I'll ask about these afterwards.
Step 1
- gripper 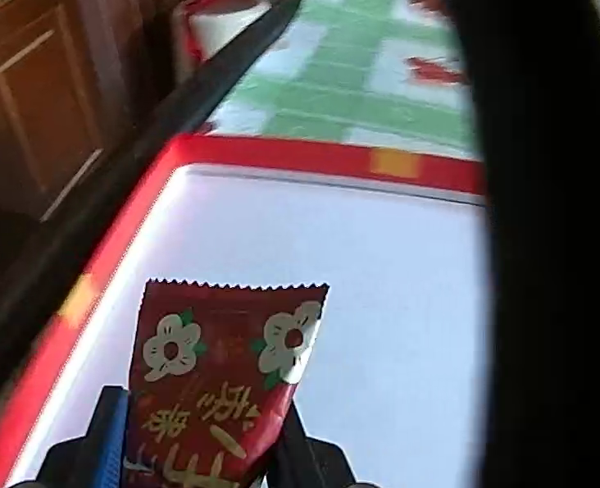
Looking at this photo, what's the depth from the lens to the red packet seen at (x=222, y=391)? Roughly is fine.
10 centimeters

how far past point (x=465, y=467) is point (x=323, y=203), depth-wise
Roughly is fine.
11 centimeters

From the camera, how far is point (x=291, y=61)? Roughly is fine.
44 centimeters

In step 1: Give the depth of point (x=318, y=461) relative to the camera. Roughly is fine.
9 centimeters

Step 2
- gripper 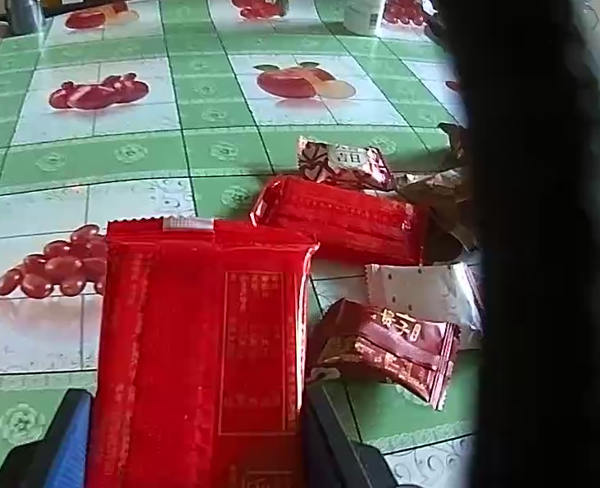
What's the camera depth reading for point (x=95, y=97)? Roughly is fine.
39 centimeters

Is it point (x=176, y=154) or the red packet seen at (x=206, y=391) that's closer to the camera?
The red packet seen at (x=206, y=391)

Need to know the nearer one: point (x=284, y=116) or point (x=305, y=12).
Point (x=284, y=116)

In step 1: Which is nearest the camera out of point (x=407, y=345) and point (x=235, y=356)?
Point (x=235, y=356)

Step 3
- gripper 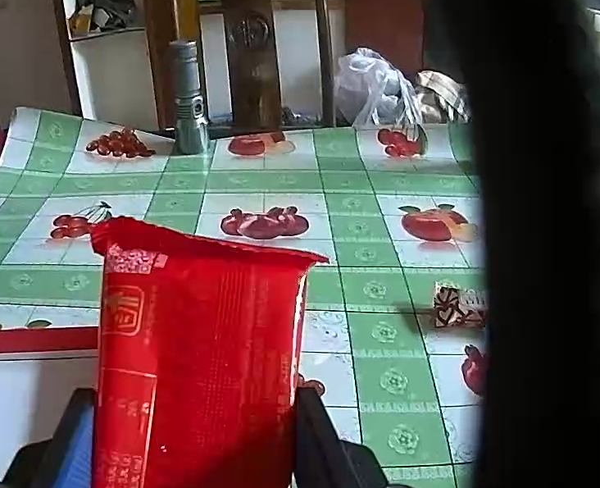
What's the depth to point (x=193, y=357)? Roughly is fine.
11 centimeters

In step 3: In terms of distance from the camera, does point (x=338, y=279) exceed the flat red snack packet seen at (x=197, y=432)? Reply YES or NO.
YES

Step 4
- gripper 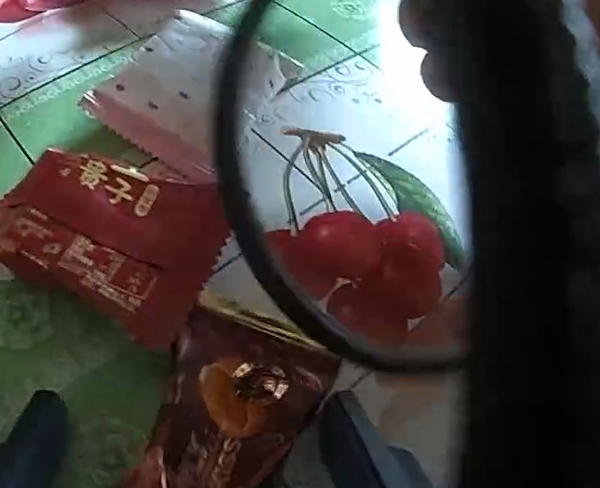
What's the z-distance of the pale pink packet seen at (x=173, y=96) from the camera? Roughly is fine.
16 centimeters

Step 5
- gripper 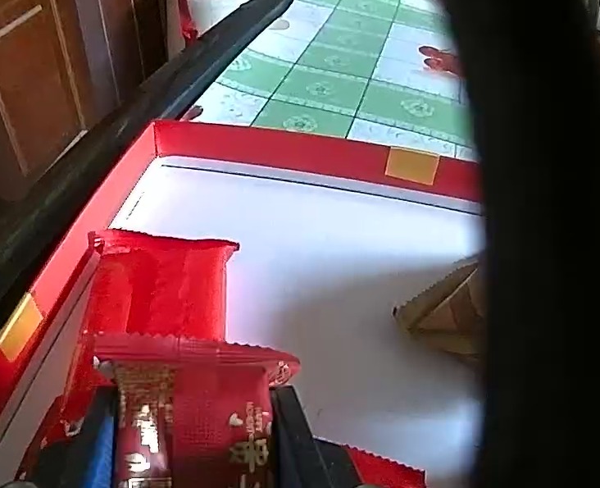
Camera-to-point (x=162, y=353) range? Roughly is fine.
11 centimeters

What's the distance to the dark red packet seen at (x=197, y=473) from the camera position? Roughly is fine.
9 centimeters

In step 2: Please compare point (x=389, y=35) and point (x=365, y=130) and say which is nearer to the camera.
Point (x=365, y=130)

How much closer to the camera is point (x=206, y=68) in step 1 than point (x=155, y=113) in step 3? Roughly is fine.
110 centimeters

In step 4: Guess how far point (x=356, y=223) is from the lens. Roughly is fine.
16 centimeters

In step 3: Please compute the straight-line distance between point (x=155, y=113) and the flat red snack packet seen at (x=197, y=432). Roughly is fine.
157 centimeters

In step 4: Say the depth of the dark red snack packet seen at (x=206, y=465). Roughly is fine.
10 centimeters

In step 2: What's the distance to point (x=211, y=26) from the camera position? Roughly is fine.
53 centimeters

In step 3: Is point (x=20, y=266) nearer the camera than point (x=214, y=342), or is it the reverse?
Point (x=214, y=342)

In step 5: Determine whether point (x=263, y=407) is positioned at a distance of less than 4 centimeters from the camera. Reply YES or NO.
NO

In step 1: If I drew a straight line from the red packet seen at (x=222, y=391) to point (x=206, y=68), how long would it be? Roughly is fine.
39 centimeters

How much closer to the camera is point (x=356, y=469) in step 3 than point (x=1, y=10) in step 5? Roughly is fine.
76 centimeters

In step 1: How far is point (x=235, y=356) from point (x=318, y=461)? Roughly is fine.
3 centimeters

